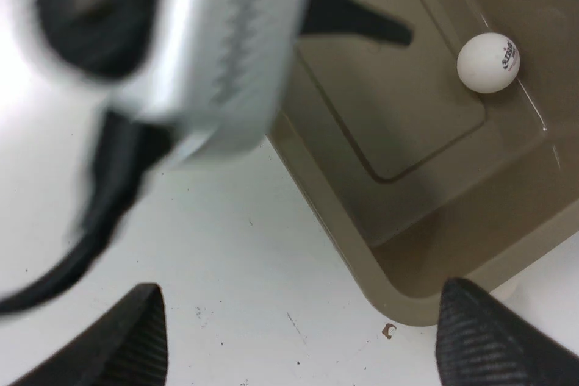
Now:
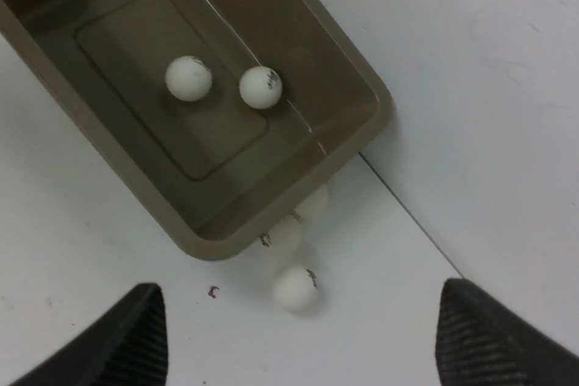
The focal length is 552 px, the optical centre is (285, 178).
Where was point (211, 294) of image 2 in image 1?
[386, 333]
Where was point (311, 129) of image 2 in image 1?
[546, 127]
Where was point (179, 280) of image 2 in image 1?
[347, 306]
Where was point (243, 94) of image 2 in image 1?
[461, 70]
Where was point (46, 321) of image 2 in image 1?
[189, 335]
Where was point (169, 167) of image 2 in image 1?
[352, 161]
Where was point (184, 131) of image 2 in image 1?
[376, 114]
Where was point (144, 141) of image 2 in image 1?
[325, 123]
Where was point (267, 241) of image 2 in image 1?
hidden
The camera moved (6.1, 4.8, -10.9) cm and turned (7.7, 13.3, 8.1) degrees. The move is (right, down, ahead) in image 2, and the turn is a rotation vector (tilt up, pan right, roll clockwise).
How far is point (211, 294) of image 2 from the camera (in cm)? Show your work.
Same point in image 1: (386, 333)
Lens distortion: small
With the camera's turn undone = (386, 333) rotated by (-7.7, -13.3, -8.1) degrees = (285, 405)
Parallax in y = 405 - 294 = 111 px
Pixels from centre = 405 - 178 = 227 px
Depth = (focal length * move down - pixels from centre * move ahead) / parallax = (552 * 4.8 - 227 * (-10.9)) / 111 = (2649.6 - (-2474.3)) / 111 = 5123.9 / 111 = 46.2 cm
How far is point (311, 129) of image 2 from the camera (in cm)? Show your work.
Same point in image 1: (546, 127)
Lens distortion: small
With the camera's turn undone = (546, 127) rotated by (-7.7, -13.3, -8.1) degrees = (398, 178)
Parallax in x = 398 - 311 = 87 px
Pixels from centre = 398 - 285 = 113 px
Depth = (focal length * move right - pixels from centre * move ahead) / parallax = (552 * 6.1 - 113 * (-10.9)) / 87 = (3367.2 - (-1231.7)) / 87 = 4598.9 / 87 = 52.9 cm
